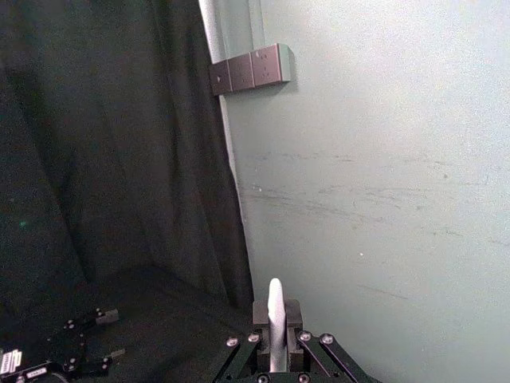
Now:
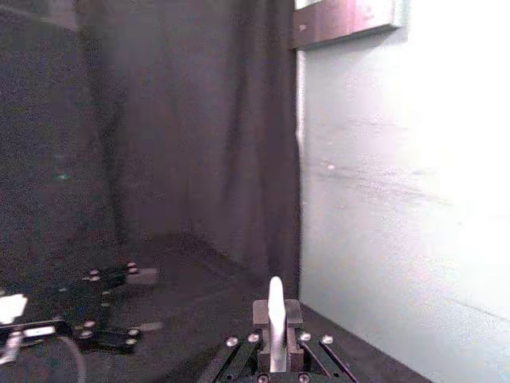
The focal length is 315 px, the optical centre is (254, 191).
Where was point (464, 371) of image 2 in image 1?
[376, 336]
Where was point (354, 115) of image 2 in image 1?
[270, 148]
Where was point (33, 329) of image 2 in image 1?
[31, 372]
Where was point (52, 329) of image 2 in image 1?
[44, 370]
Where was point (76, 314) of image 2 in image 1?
[62, 356]
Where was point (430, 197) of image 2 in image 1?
[333, 209]
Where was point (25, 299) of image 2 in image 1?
[21, 352]
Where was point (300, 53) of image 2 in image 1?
[221, 98]
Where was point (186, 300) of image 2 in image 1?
[149, 324]
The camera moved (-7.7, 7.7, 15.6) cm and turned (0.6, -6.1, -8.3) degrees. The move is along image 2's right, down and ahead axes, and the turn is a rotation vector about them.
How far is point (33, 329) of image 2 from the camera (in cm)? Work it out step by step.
Match in image 1: (31, 372)
Lens distortion: small
Corrected for the turn = (31, 372) rotated by (-0.6, 6.1, 8.3) degrees = (55, 334)
Disparity in x = 55 − 33 = 22 px
Pixels from centre = 55 − 254 = -199 px
Depth = (focal length × move right − pixels from centre × move ahead) / disparity = (315 × (-7.7) − (-199) × 15.6) / 22 = (-2425.5 − (-3104.4)) / 22 = 678.9 / 22 = 30.9 cm
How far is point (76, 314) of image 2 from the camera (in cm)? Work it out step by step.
Match in image 1: (62, 356)
Lens distortion: small
Corrected for the turn = (62, 356) rotated by (-0.6, 6.1, 8.3) degrees = (84, 325)
Disparity in y = 325 − 314 = 11 px
Pixels from centre = 325 − 191 = 134 px
Depth = (focal length × move down − pixels from centre × move ahead) / disparity = (315 × 7.7 − 134 × 15.6) / 11 = (2425.5 − 2090.4) / 11 = 335.1 / 11 = 30.5 cm
